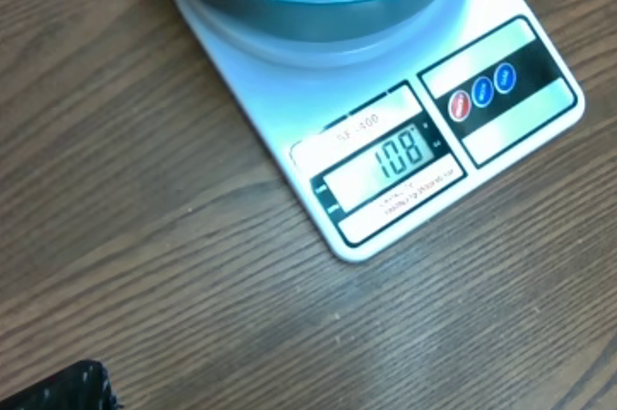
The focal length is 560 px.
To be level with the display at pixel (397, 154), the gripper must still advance 0.18m.
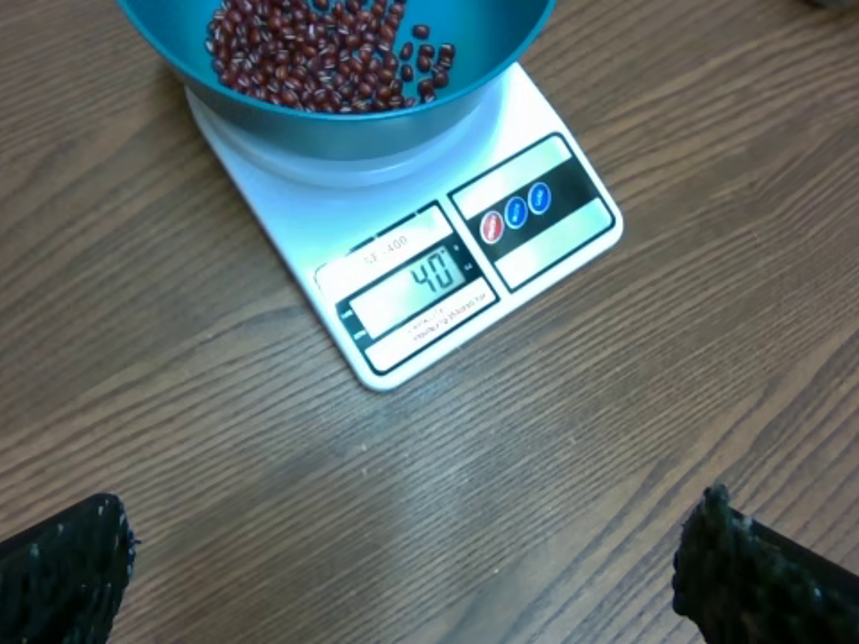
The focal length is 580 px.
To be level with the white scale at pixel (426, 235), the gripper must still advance 0.19m.
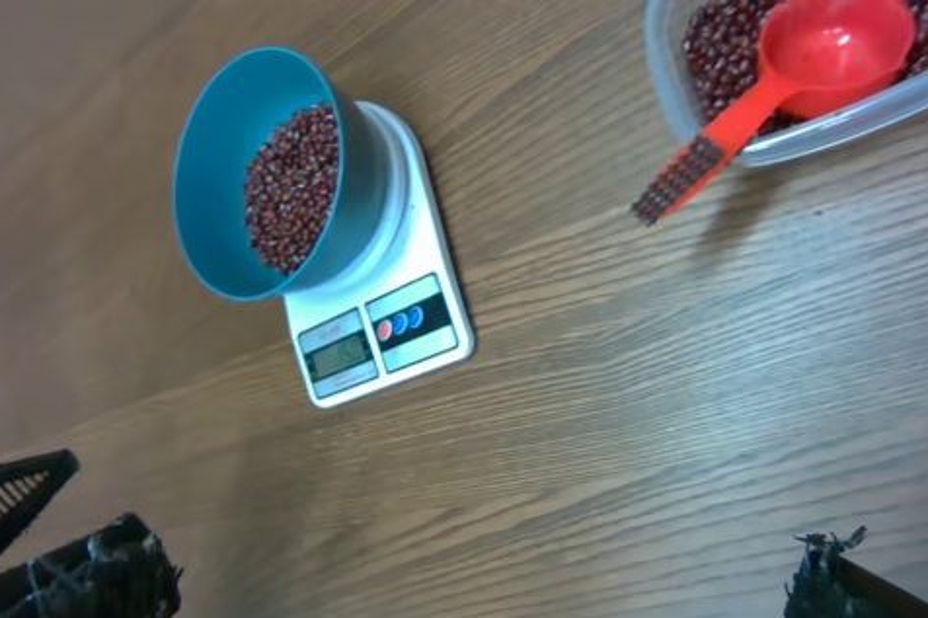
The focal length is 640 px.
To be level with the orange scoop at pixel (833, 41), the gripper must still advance 0.27m.
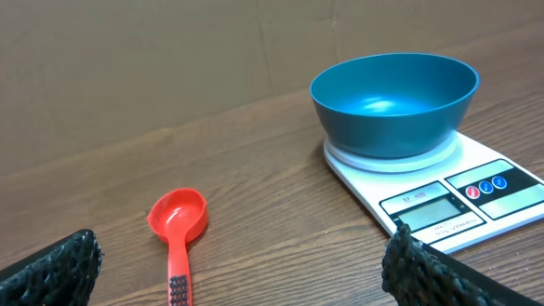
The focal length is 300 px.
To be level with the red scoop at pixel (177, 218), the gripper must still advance 0.20m.
